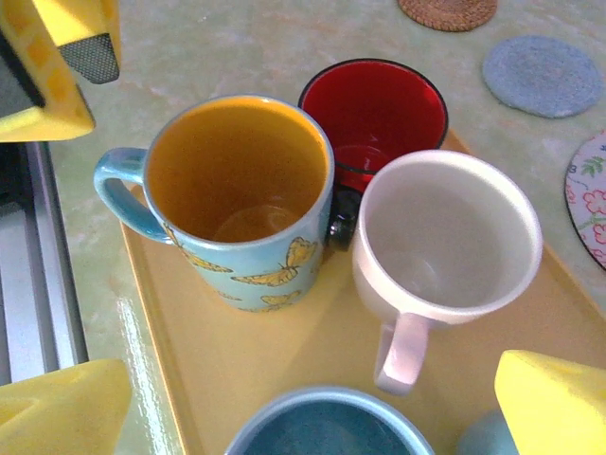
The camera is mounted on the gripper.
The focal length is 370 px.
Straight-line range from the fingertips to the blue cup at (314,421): 9.4 cm.
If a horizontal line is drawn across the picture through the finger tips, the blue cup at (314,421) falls below it.
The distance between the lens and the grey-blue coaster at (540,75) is 34.4 cm.
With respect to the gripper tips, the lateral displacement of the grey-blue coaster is 21.9 cm right.
